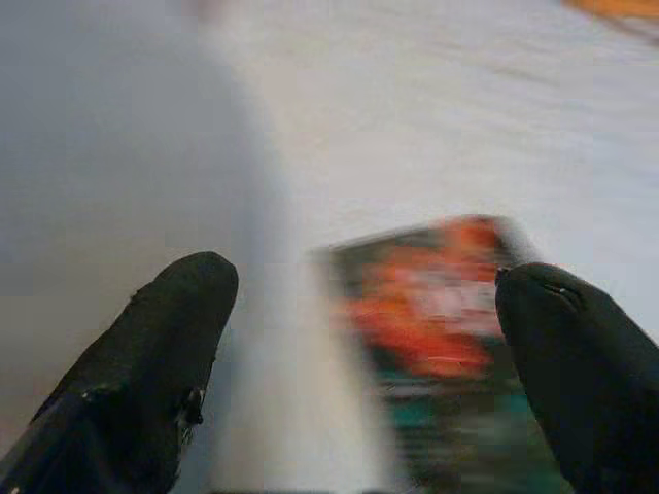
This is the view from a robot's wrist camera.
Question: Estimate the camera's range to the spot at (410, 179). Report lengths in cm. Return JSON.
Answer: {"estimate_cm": 42.5}

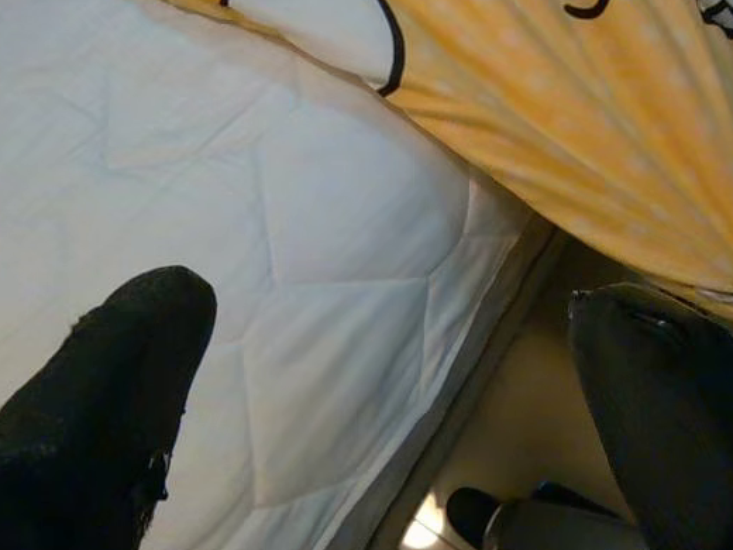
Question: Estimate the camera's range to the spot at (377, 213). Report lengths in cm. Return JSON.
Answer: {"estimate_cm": 32.2}

